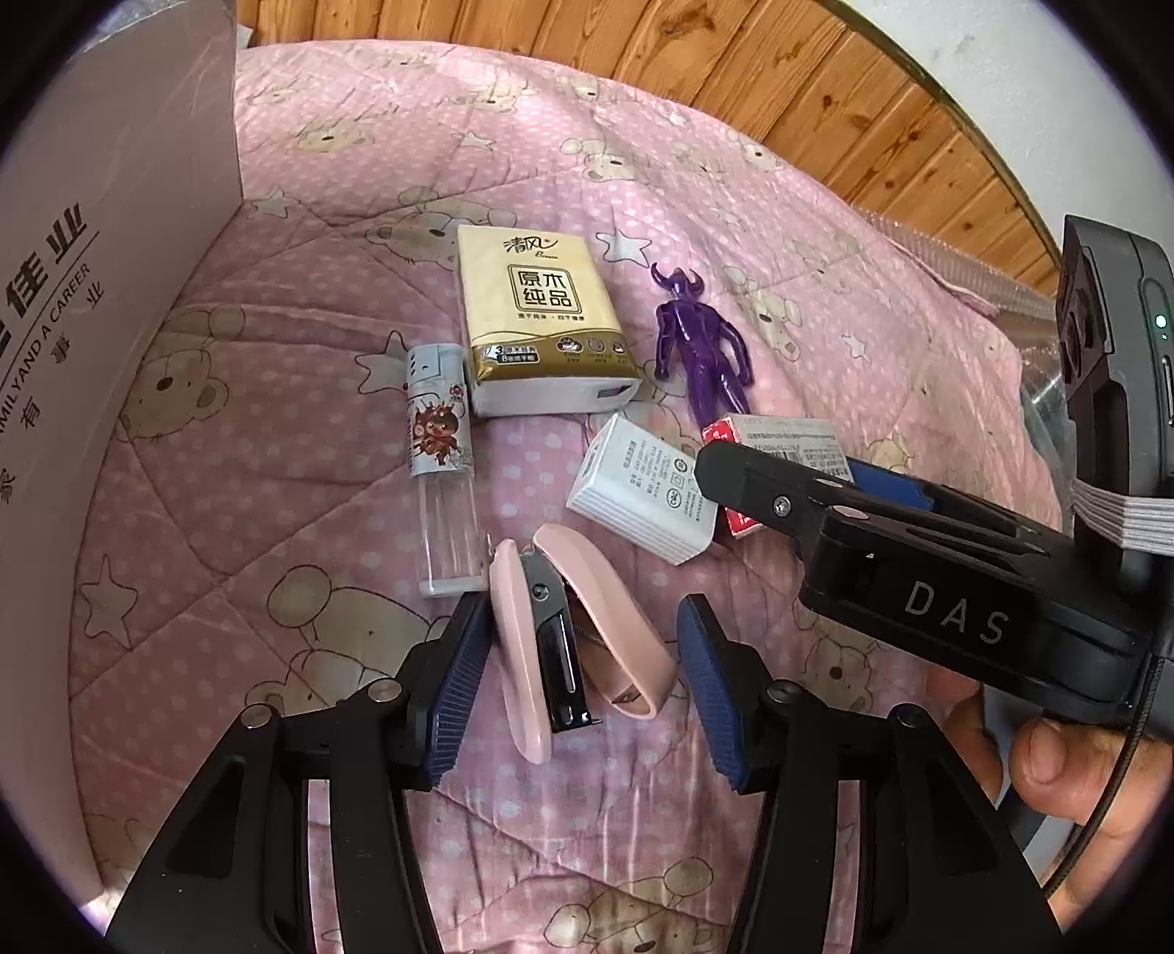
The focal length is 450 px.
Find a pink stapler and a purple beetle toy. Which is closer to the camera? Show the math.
Pink stapler: at (569, 617), depth ≈ 11.0 cm
Purple beetle toy: at (690, 326), depth ≈ 17.9 cm
Depths: 11.0 < 17.9
Closer: pink stapler
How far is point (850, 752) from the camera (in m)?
0.061
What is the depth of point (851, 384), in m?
0.231
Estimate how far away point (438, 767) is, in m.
0.067
